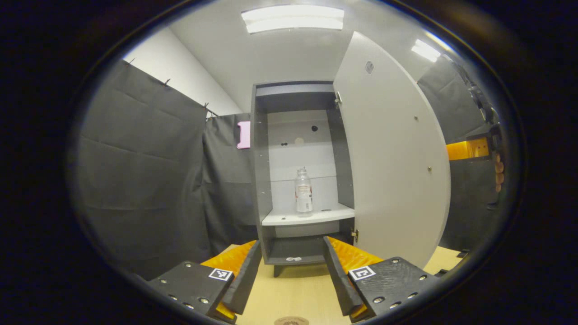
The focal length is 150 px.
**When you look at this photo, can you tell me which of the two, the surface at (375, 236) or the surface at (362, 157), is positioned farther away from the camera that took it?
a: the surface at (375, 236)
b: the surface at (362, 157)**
b

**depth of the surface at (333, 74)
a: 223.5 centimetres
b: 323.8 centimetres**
a

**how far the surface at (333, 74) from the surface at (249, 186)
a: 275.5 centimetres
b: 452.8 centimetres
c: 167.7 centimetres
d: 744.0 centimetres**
a

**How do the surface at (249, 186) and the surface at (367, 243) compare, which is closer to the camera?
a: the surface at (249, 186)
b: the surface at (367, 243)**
b

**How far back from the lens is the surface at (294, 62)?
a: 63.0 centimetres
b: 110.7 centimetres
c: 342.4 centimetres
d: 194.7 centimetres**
d

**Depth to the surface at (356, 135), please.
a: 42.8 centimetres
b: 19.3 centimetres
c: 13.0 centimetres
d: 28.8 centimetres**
a

